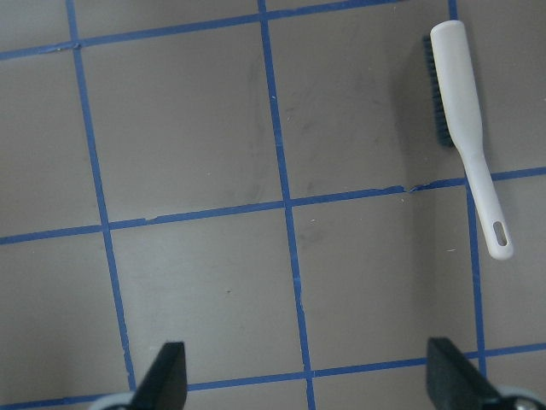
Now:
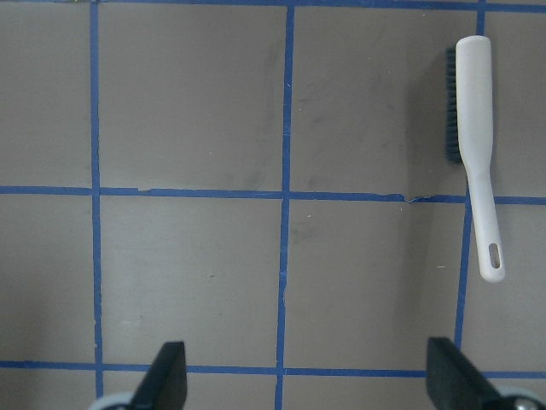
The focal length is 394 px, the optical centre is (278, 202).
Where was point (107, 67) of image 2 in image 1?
[99, 108]
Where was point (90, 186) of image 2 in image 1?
[99, 223]
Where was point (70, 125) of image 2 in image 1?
[72, 168]
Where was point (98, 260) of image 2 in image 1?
[118, 292]
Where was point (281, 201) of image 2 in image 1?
[283, 209]
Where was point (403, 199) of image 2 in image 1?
[402, 190]
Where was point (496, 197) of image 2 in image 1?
[495, 174]
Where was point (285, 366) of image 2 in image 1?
[312, 368]
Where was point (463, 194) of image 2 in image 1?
[462, 176]
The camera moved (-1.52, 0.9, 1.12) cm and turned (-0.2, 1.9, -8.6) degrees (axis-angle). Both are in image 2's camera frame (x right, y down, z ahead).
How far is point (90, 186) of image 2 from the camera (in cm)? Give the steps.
In image 1: (99, 223)
Lens distortion: small
Without the rotation = (99, 223) rotated by (0.2, -1.9, 8.6) degrees = (82, 194)
Parallax in x = 82 - 90 = -8 px, too small to triangulate
Estimated depth ≈ 50.7 cm
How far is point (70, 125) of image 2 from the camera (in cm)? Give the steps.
In image 1: (72, 168)
Lens distortion: small
Without the rotation = (72, 168) rotated by (0.2, -1.9, 8.6) degrees = (63, 134)
Parallax in y = 134 - 125 = 9 px, too small to triangulate
Estimated depth ≈ 49.9 cm
